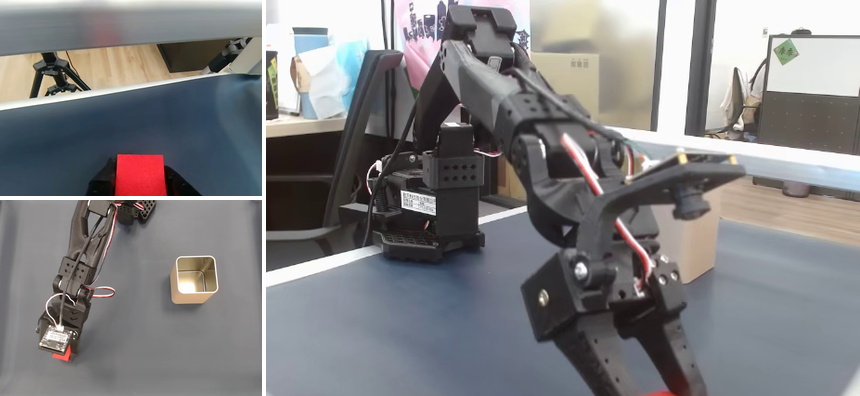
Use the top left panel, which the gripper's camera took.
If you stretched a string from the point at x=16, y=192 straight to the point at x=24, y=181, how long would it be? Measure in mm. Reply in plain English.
In the real scene, the point at x=16, y=192 and the point at x=24, y=181 are separated by 10 mm, point to point.
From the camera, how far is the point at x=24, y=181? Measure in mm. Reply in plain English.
Relative to the camera, the point at x=24, y=181 sits at a depth of 129 mm.
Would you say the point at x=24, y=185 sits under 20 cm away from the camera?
yes
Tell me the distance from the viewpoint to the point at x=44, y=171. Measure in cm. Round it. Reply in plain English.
Looking through the camera, the point at x=44, y=171 is about 13 cm away.
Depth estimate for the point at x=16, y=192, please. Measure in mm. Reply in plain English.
Measured from the camera, the point at x=16, y=192 is 124 mm away.
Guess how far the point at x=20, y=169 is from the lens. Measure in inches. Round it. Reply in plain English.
Seen from the camera, the point at x=20, y=169 lies at a depth of 5 in.
